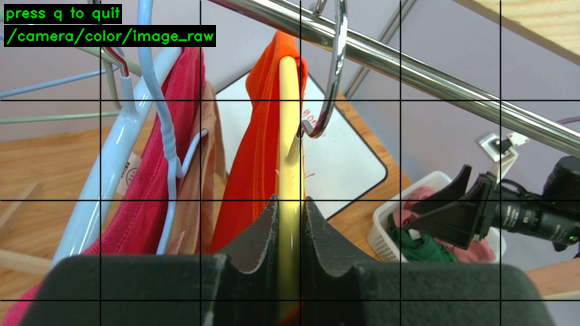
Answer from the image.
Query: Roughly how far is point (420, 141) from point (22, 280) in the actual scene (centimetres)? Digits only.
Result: 99.5
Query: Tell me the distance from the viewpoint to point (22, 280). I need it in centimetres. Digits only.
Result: 46.5
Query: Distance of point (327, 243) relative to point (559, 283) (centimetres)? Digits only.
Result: 26.2
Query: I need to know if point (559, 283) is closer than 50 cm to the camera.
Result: yes
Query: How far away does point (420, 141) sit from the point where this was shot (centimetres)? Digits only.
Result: 93.6
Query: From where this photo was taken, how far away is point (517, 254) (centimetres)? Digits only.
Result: 78.5
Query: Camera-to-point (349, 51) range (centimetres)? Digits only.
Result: 10.7
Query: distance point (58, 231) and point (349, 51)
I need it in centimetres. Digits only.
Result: 62.4
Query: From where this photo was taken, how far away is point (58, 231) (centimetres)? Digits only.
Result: 51.9
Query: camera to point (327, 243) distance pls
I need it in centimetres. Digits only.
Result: 8.9
